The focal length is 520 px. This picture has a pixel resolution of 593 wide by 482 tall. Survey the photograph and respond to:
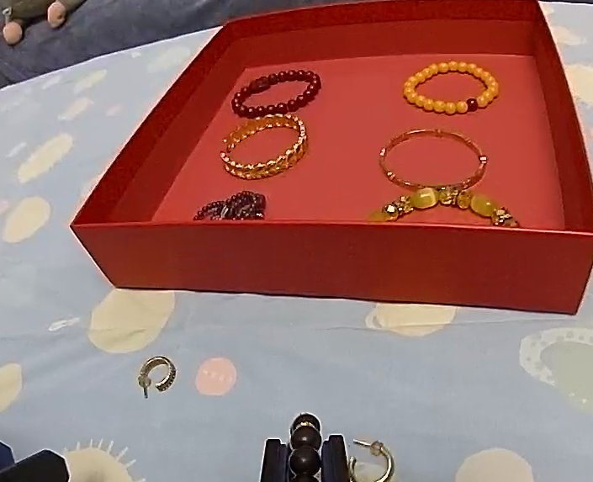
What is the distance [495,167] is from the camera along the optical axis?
0.899ft

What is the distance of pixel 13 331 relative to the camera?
0.28m

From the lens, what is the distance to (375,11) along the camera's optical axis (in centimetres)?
36.5

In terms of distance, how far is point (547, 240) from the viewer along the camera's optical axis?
0.17 metres

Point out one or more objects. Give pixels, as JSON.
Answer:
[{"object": "dark bead bracelet", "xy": [306, 462]}]

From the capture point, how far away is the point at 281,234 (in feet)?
0.70

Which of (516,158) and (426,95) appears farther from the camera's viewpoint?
(426,95)

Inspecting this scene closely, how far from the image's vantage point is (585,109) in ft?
0.97

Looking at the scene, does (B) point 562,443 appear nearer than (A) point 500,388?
Yes

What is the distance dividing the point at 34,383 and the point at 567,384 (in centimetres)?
26.1

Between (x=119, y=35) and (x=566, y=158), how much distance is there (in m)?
0.96

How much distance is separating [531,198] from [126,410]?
0.742ft

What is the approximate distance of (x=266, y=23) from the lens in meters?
0.39

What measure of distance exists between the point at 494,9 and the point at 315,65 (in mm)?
147

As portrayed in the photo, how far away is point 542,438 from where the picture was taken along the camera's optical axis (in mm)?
169

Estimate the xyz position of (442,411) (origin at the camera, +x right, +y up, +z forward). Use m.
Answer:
(0.057, -0.065, 0.188)

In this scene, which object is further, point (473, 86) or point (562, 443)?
point (473, 86)

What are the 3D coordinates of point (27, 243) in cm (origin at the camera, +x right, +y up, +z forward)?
(-19.4, 0.4, 34.2)
